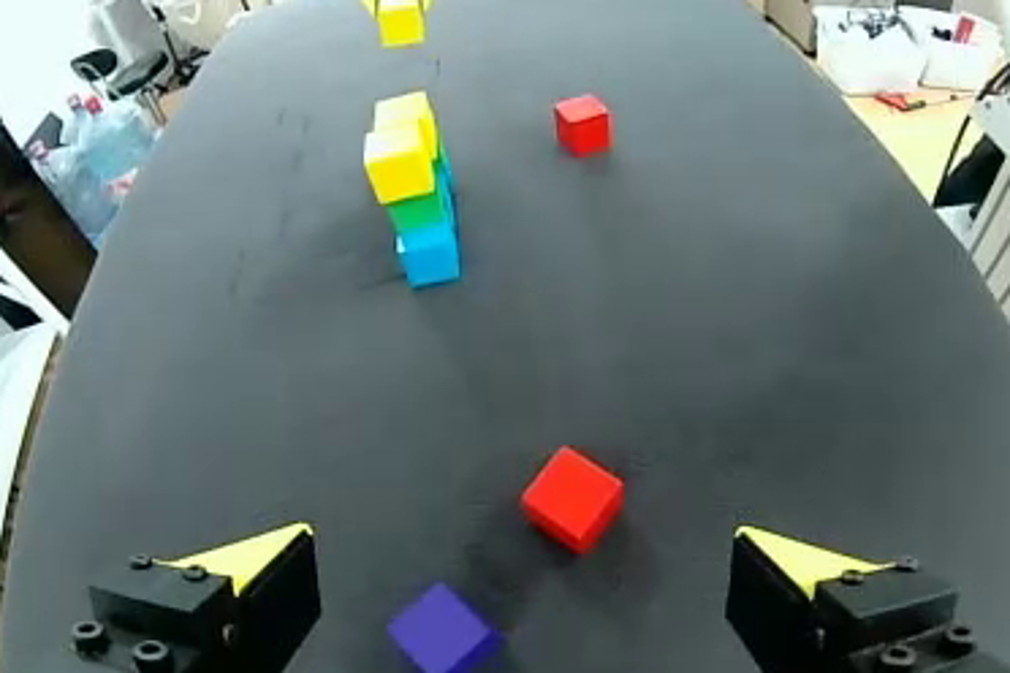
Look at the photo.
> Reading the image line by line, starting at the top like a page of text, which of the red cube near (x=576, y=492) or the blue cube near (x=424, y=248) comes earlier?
the blue cube
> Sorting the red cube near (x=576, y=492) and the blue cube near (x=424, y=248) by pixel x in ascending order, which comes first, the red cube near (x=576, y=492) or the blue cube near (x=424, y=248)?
the blue cube
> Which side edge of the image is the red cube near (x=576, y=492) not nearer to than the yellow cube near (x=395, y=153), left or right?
left
